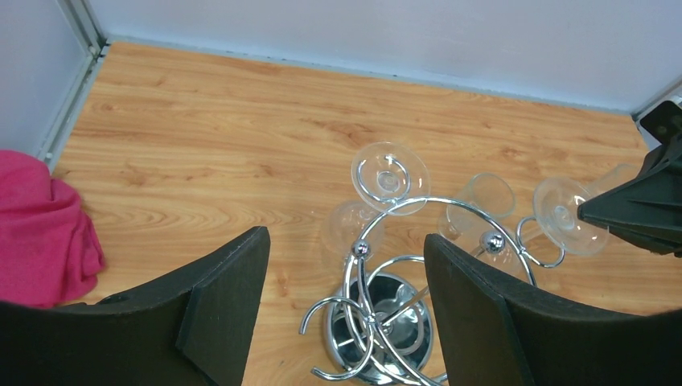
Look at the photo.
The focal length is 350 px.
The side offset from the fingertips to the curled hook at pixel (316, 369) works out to 3.6 cm left.
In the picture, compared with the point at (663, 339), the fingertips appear higher.
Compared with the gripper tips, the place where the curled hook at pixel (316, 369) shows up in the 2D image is lower.
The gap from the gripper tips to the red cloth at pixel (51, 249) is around 41.7 cm.
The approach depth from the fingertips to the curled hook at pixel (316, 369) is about 2.3 cm.
